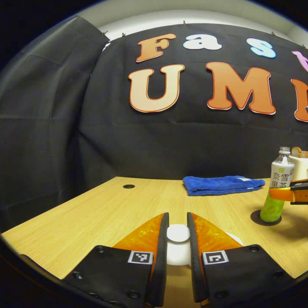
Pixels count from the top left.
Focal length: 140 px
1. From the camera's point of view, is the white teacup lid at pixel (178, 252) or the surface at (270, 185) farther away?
Looks like the surface at (270, 185).
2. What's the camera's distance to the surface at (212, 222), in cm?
I'd say 30.7 cm.
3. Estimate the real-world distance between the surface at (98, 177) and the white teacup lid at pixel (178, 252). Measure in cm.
Best guess: 87.2 cm.
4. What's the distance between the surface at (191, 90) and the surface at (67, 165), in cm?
Just about 82.0 cm.
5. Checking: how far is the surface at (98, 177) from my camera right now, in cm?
Its depth is about 85.2 cm.
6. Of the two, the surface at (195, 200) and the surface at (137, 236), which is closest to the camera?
It looks like the surface at (137, 236) is nearer.
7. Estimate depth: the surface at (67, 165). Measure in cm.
67.1 cm, roughly.
